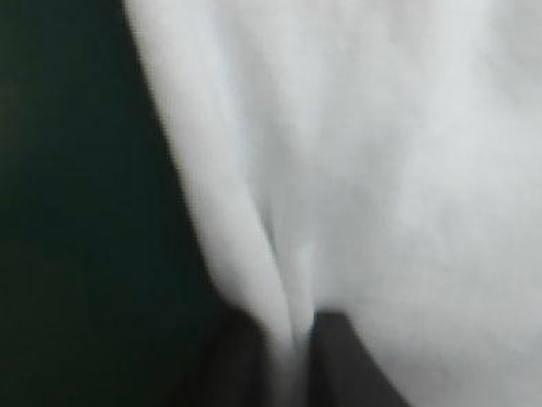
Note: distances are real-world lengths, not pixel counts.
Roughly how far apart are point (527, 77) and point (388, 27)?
0.03 meters

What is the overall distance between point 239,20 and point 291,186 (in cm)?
2.7

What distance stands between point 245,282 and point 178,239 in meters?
0.01

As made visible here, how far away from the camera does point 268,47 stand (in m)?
0.10

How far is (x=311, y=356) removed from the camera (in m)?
0.10

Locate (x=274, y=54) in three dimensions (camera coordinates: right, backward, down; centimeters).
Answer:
(0.1, -10.4, -2.3)

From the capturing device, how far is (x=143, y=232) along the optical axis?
111mm

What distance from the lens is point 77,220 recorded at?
0.11m

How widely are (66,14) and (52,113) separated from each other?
0.049ft

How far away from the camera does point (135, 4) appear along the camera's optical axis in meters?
0.10

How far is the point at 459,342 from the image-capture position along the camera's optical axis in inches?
4.68

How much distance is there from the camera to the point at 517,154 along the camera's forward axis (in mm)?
113

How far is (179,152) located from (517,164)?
5.5 centimetres

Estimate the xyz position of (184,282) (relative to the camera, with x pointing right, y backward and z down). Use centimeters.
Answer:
(-1.4, -11.5, 1.3)

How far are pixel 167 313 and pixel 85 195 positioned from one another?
2.5 centimetres

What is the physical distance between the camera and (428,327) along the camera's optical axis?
0.385ft

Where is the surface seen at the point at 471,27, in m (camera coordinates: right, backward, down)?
(0.032, -0.107, -0.028)

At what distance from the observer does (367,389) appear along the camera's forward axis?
90 mm
